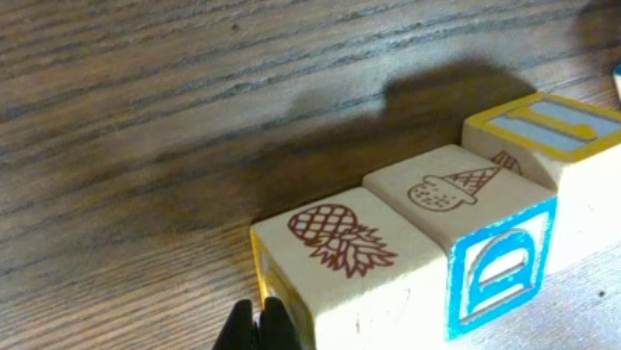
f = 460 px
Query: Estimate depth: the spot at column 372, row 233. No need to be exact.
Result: I'd say 10 cm.
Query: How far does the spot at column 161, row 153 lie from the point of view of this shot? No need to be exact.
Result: Its depth is about 9 cm.
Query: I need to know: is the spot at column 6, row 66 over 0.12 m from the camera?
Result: No
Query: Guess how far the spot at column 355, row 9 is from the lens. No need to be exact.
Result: 9 cm or so.
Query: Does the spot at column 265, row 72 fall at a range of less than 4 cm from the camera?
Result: No
